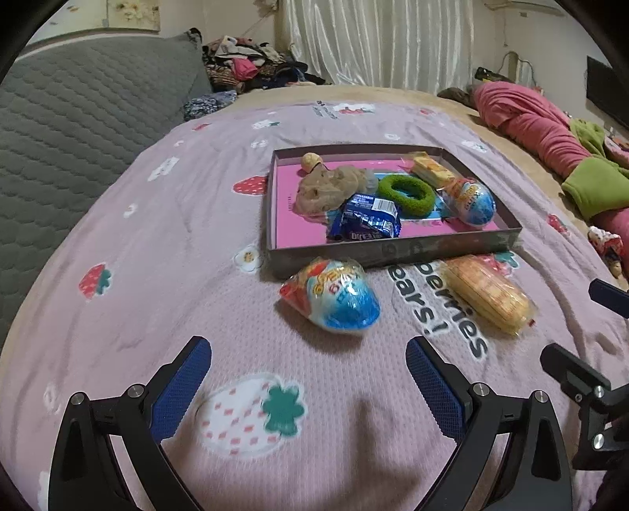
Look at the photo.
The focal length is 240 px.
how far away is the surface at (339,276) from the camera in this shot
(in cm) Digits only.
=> 16.5
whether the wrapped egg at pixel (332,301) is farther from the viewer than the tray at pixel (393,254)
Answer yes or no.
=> No
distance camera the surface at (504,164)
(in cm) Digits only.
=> 39.0
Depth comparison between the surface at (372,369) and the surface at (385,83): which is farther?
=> surface at (385,83)
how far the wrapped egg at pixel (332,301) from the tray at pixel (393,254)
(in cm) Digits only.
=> 9.7
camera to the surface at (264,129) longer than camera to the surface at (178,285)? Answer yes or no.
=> Yes
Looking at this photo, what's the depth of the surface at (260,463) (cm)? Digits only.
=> 11.4
